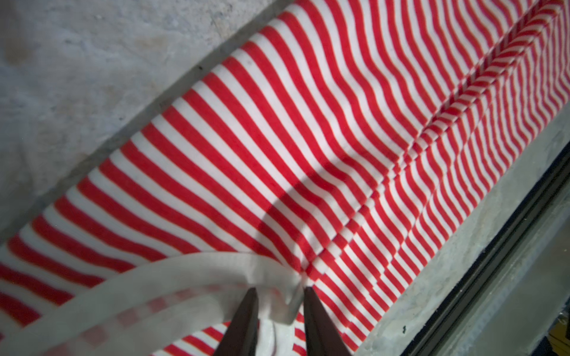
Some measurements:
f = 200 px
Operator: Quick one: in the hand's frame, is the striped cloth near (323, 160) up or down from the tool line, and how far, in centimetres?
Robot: You'd move 5.1 centimetres up.
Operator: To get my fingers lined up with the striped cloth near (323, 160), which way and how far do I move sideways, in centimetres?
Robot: Should be 2.1 centimetres right.
